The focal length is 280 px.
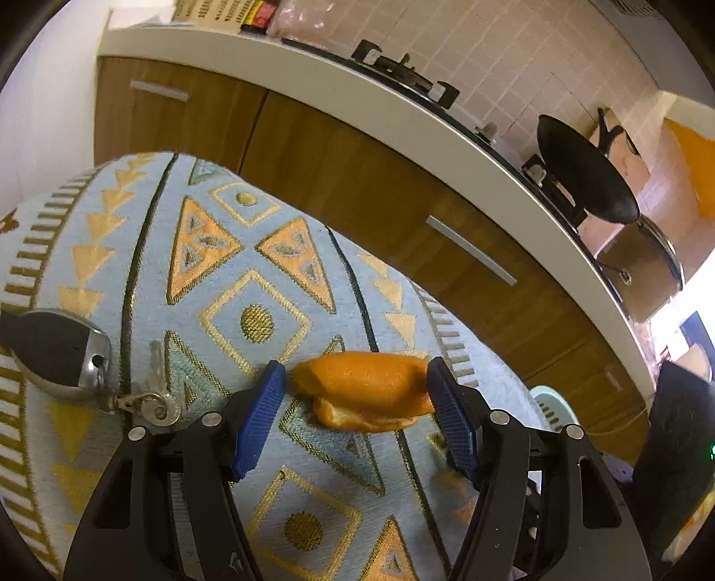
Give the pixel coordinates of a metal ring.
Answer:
[158, 407]

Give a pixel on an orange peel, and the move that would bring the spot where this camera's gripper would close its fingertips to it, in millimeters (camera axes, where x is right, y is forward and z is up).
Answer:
(367, 391), offset (4, -24, -4)

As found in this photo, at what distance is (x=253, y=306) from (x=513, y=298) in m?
0.34

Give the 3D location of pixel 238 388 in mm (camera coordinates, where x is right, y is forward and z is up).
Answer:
(-52, 107, -40)

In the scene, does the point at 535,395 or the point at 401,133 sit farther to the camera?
the point at 535,395

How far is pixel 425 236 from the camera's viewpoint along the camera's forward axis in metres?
0.31

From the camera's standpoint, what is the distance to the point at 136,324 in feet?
0.30

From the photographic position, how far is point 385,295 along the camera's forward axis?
0.608 feet

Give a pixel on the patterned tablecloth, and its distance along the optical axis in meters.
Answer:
[250, 277], 0.139 meters

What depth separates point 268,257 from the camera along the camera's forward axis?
15.3cm

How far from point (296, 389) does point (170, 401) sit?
2.26 inches

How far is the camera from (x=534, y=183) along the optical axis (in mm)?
326

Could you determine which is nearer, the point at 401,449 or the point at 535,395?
the point at 401,449

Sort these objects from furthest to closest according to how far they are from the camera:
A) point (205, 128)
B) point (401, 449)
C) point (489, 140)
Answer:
point (489, 140)
point (205, 128)
point (401, 449)

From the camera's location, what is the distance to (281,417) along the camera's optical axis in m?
0.11

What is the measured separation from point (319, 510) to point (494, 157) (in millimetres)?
380

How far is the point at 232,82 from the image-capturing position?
0.21 metres

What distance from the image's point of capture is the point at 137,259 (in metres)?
0.11

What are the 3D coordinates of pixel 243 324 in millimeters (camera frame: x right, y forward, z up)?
(-54, 123, -13)

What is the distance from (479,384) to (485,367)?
0.89 inches
